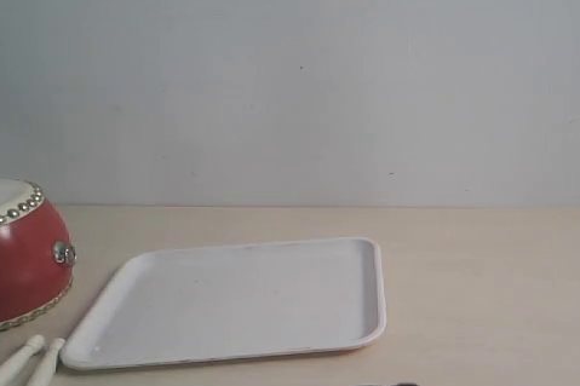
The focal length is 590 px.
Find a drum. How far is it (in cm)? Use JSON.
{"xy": [32, 251], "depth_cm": 52.5}
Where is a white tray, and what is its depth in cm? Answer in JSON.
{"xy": [250, 300], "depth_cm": 55.0}
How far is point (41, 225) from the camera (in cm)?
53.7
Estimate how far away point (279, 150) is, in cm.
71.5
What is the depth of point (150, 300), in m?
0.562
